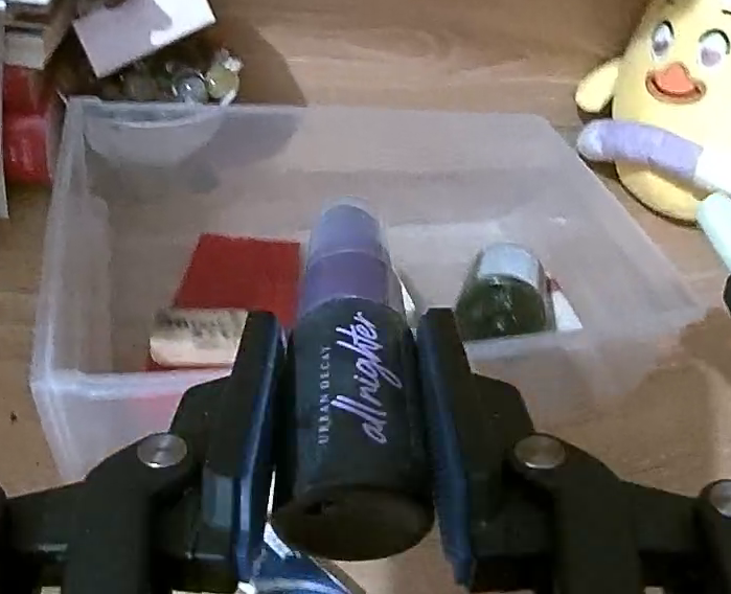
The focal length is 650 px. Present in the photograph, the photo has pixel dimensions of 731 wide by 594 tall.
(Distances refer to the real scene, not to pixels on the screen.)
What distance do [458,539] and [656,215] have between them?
425 mm

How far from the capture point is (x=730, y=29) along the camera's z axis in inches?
13.54

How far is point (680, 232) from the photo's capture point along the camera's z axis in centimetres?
43.0

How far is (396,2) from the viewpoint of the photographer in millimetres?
401

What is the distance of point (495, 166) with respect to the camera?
1.193 ft

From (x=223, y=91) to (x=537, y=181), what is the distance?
0.617ft

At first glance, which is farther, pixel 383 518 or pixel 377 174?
pixel 377 174

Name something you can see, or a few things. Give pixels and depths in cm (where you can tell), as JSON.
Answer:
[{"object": "dark round jar", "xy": [501, 298], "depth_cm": 27.5}, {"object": "clear plastic bin", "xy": [101, 225]}]

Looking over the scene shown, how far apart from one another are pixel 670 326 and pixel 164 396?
0.200 meters

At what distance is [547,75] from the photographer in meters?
0.472

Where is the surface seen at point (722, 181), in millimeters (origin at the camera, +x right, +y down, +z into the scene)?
(223, -63, 352)

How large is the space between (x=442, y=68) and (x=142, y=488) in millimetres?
427

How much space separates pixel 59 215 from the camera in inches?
8.34

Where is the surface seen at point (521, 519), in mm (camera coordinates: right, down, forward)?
(19, 28, 76)

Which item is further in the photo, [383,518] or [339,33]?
[339,33]

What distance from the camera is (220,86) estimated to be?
1.123ft

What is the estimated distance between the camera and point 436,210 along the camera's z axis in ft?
1.229

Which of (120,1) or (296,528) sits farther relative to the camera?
(120,1)
